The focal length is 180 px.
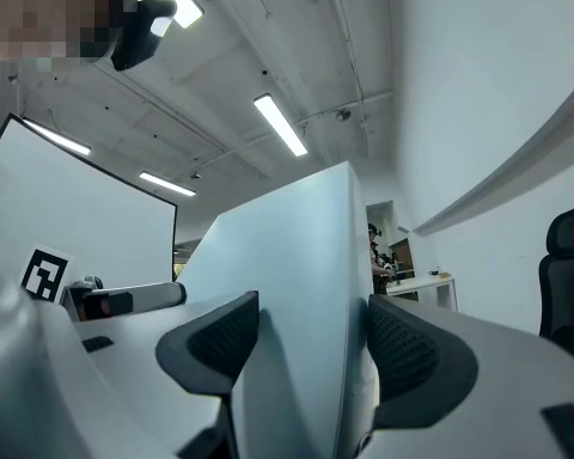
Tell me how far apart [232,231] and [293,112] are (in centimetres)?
279.3

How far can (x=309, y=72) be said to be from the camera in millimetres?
1647

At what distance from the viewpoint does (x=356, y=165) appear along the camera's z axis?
11.021 ft

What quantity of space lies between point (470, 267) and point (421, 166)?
114.4cm

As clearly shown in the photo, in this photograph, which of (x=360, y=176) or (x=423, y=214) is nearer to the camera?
(x=423, y=214)

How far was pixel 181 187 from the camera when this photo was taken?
11.322 feet

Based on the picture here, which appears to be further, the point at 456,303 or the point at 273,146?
the point at 273,146

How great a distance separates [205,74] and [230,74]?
330 millimetres

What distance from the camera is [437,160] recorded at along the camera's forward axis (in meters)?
1.144

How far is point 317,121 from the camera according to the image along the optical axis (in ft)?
7.569

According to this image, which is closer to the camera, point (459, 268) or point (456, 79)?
point (456, 79)

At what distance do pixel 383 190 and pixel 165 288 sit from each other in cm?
355.6

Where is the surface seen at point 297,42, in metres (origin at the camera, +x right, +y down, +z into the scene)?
(0.052, -1.917, 1.275)

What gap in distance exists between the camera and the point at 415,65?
862 millimetres

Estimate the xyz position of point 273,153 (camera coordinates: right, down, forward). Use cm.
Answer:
(-30.9, -157.7, 353.8)

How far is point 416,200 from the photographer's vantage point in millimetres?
1999

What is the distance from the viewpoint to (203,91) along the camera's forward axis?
77.56 inches

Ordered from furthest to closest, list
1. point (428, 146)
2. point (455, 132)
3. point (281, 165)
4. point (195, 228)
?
1. point (195, 228)
2. point (281, 165)
3. point (428, 146)
4. point (455, 132)

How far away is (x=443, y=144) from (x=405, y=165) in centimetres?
125.5

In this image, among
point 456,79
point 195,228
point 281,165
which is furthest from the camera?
point 195,228

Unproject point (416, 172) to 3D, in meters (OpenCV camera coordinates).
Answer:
(1.552, -0.656, 1.750)

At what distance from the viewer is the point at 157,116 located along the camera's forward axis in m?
2.386

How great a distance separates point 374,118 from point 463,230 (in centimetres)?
196.8
